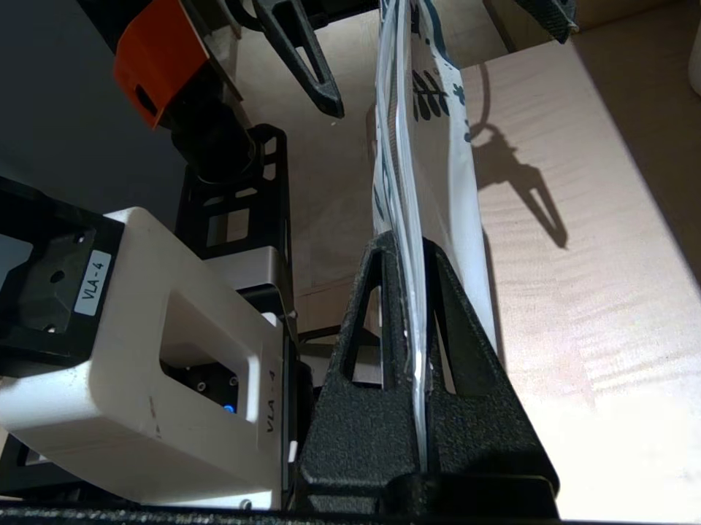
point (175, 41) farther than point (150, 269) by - 16 centimeters.
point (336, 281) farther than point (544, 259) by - 105 centimeters.
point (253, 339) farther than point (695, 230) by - 14 centimeters.
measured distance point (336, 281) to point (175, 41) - 96 centimeters.
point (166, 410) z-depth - 30 centimeters.
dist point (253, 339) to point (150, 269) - 16 centimeters.
